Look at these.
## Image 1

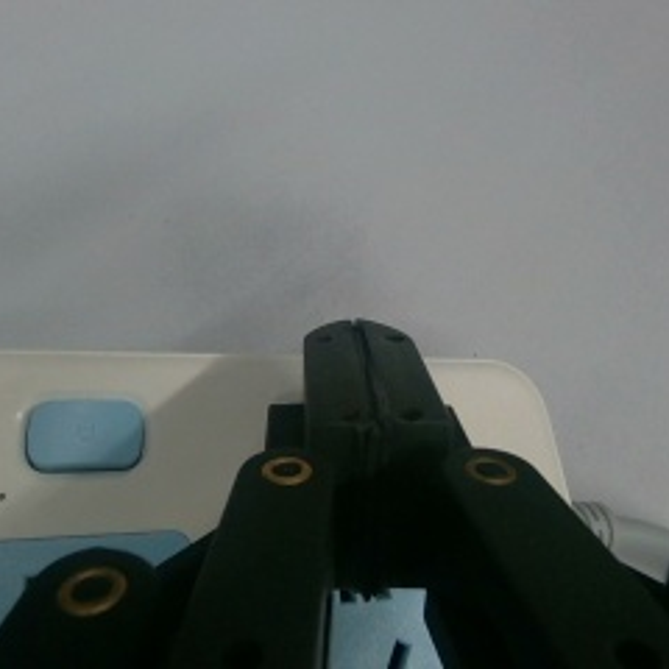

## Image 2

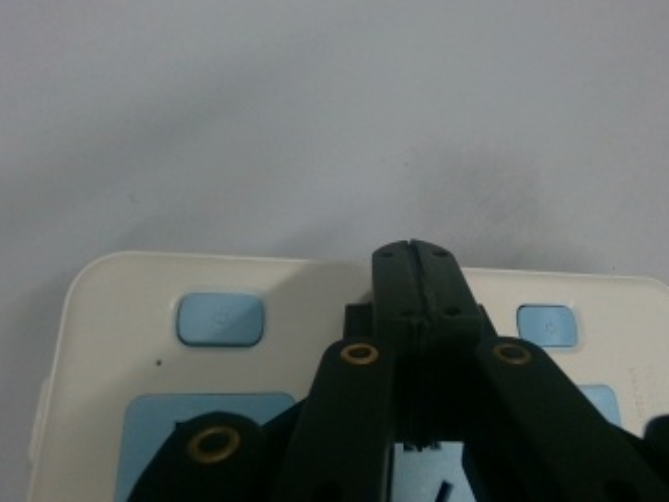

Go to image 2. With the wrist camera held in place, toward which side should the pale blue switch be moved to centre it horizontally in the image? Right
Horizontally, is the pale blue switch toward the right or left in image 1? Left
